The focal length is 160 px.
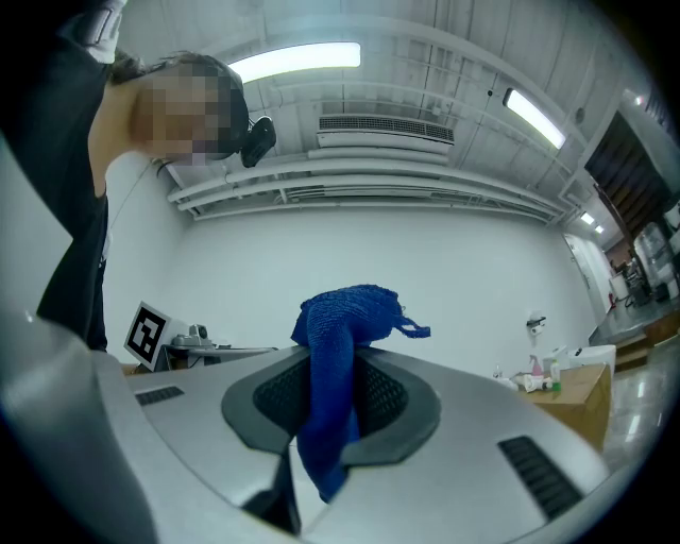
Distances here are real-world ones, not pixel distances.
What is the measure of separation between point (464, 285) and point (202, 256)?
8.948 feet

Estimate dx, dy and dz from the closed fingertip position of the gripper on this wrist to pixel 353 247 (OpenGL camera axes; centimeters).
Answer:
(15.4, 24.7, -137.9)

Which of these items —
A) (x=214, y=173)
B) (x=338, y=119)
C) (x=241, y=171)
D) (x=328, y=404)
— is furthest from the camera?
(x=214, y=173)

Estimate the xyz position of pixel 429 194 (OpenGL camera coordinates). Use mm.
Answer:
(1089, 860, -1650)

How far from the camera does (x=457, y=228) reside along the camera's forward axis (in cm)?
157.6

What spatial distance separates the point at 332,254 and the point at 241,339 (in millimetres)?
1045

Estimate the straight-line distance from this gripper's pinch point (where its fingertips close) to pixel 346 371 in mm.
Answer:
28

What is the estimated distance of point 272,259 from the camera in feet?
4.75

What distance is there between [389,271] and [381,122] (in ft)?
4.30

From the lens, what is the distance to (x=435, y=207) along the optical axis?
1.74 m

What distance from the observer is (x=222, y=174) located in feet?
4.25

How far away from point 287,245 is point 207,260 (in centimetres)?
93.8

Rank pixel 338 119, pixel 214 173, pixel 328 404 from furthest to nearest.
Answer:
pixel 214 173 → pixel 338 119 → pixel 328 404

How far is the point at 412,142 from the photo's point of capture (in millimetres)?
1195

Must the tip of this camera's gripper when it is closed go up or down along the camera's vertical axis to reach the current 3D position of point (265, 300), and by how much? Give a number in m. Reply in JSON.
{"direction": "down", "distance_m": 0.216}

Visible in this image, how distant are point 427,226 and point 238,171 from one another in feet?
6.71

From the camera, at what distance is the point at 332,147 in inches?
50.56

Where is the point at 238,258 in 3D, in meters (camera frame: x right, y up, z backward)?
(-0.995, 0.091, -1.468)

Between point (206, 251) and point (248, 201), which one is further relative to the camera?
point (248, 201)

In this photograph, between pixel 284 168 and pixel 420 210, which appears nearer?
pixel 284 168

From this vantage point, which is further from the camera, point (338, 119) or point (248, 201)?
point (248, 201)

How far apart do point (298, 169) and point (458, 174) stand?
160.1cm

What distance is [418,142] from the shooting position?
3.897ft

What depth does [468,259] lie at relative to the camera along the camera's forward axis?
1377 millimetres

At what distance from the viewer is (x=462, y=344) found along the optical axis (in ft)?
3.31

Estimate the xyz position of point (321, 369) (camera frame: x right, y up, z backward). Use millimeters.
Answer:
(-9, -57, -81)

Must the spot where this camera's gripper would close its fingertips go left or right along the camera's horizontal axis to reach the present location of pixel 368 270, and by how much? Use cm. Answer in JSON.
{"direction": "right", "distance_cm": 27.1}
